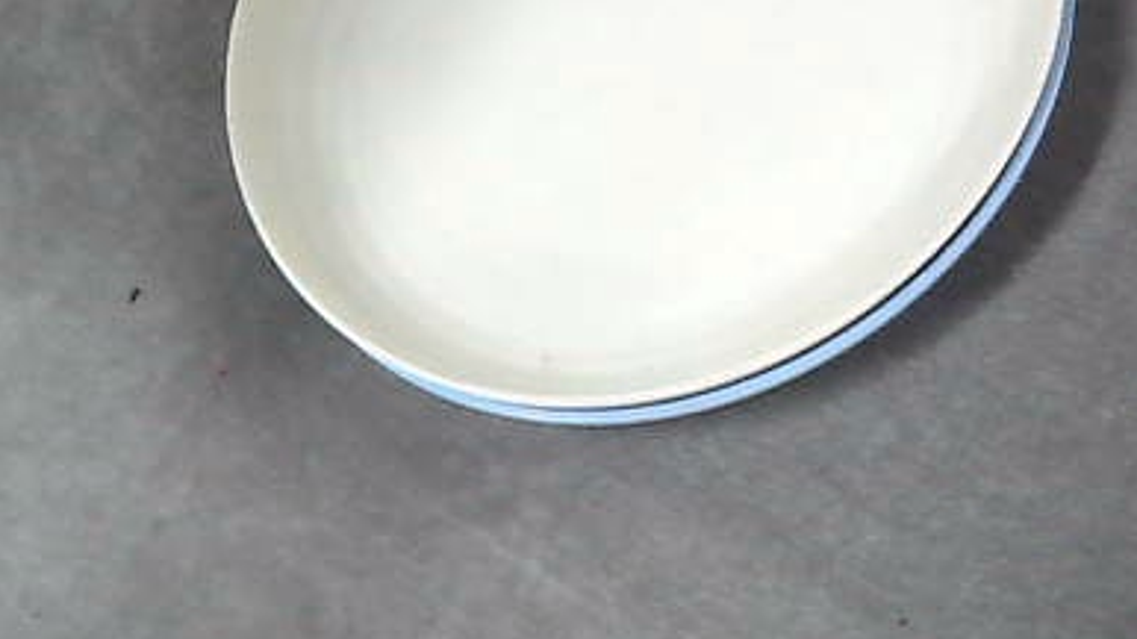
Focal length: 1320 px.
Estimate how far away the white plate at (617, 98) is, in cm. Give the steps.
Real size ≈ 20.5 cm
Edges: (228, 107), (1041, 107)
Size in the image = 1041 - 228 = 813 px
Distance from the camera = focal length · real size / size in the image = 1320 · 20.5 / 813 = 33.3 cm
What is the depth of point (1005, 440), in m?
0.295
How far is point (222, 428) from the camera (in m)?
0.374
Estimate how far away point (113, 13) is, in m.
0.430
